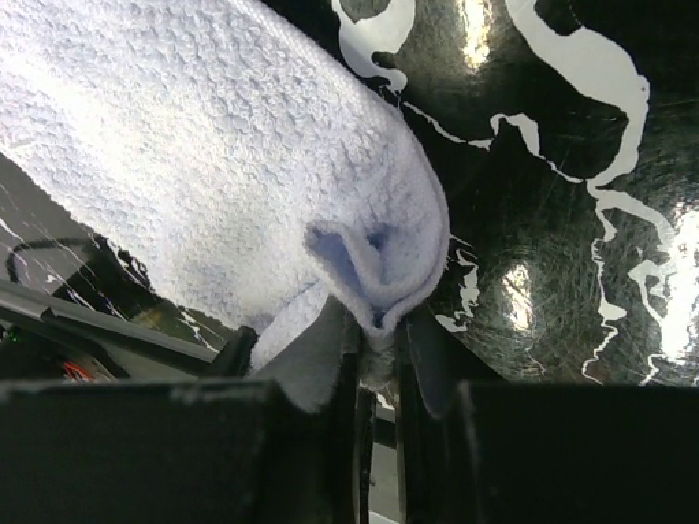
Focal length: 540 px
**Question:** Estimate how far the towel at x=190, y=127 sits to the left or right of the gripper tips.
A: left 49mm B: right 49mm
**Answer:** A: left 49mm

